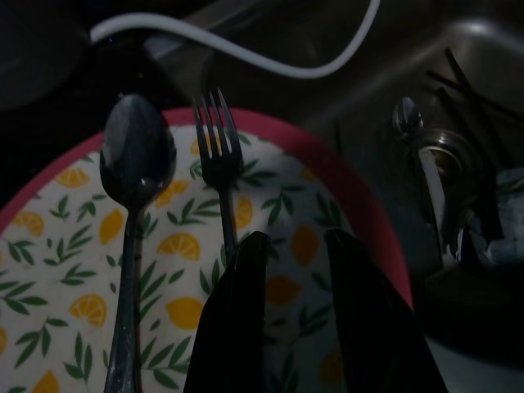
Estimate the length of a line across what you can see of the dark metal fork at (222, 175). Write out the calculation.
Real span ≈ 2.0 cm
Edges: (203, 178), (239, 173)
Span in the image = √((239 − 203)² + (178 − 173)²) = 36 px
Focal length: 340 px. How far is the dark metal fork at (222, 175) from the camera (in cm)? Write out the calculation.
Distance from the camera = focal length × real span / span in the image = 340 × 2.0 / 36 = 18.9 cm
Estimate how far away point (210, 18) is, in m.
0.314
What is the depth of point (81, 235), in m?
0.182
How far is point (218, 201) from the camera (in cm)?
18.2
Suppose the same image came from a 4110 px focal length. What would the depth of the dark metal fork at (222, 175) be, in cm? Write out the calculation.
Distance from the camera = focal length × real span / span in the image = 4110 × 2.0 / 36 = 228.3 cm
